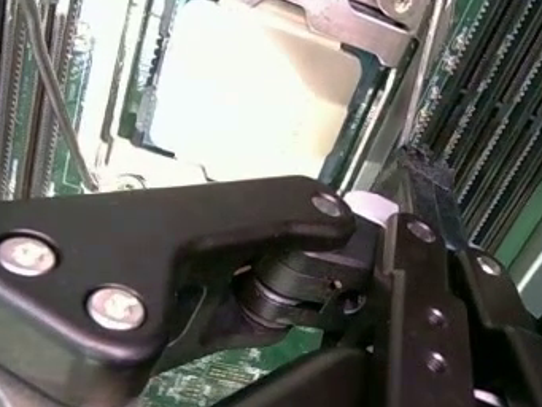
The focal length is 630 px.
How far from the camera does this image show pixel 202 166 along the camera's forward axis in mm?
164

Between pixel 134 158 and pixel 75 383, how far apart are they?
97mm

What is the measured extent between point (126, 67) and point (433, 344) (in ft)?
0.334

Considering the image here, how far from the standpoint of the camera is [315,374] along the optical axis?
0.271 feet

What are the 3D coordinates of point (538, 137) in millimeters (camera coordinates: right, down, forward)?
(72, -18, 162)

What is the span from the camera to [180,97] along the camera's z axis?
153 millimetres

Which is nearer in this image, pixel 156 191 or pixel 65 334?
pixel 65 334

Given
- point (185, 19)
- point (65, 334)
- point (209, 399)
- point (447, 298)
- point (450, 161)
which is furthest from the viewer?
point (209, 399)

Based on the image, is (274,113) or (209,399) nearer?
(274,113)

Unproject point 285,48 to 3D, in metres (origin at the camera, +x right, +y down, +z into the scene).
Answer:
(0.004, -0.035, 0.146)

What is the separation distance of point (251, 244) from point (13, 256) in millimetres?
35

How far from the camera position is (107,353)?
0.071 m

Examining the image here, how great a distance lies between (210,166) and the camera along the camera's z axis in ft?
0.536

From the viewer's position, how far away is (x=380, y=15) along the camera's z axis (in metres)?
0.144

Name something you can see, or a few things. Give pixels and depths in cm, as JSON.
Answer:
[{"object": "cpu cover", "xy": [336, 2], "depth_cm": 14.0}]

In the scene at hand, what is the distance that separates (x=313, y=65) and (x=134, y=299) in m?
0.086

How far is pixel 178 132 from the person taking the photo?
158mm

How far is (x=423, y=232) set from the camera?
11.6 cm
